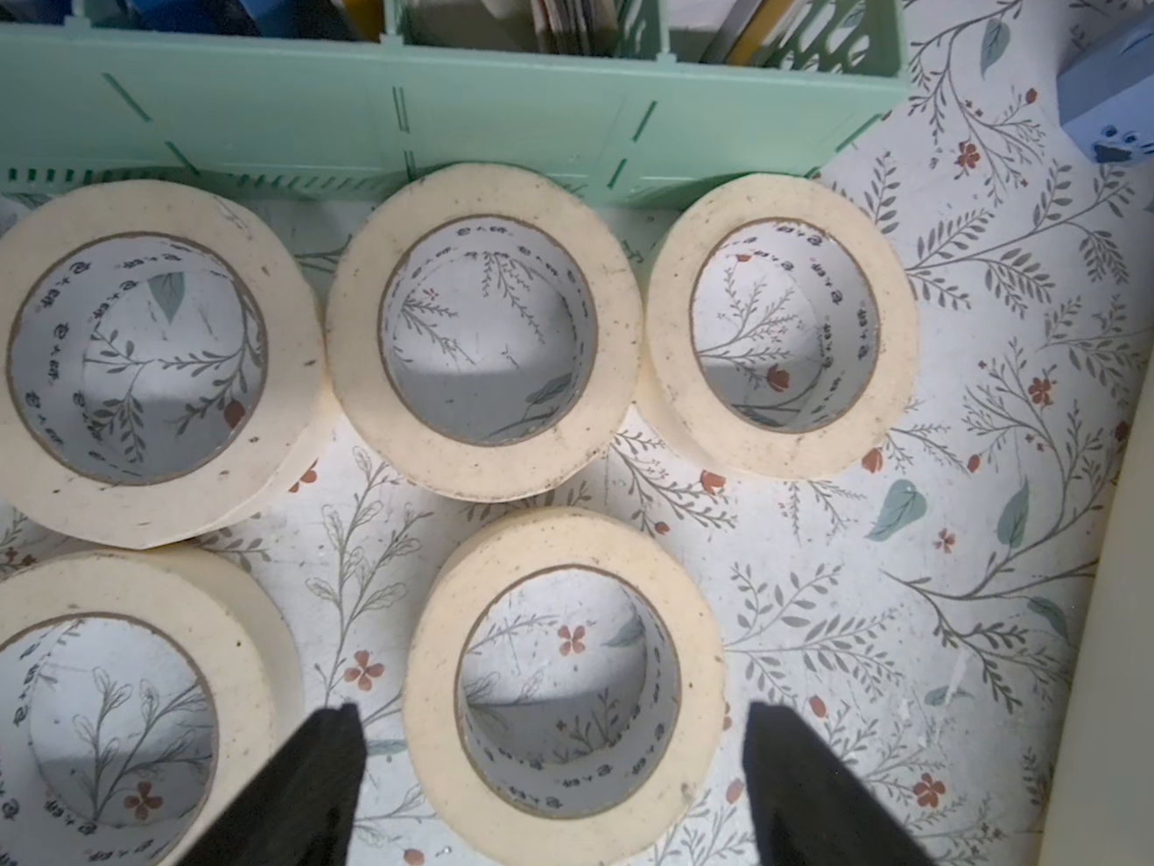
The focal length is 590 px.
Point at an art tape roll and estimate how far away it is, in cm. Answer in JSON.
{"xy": [485, 296], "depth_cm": 25.0}
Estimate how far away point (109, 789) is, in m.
0.214
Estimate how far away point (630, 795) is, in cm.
20.7
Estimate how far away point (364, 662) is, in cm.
23.1
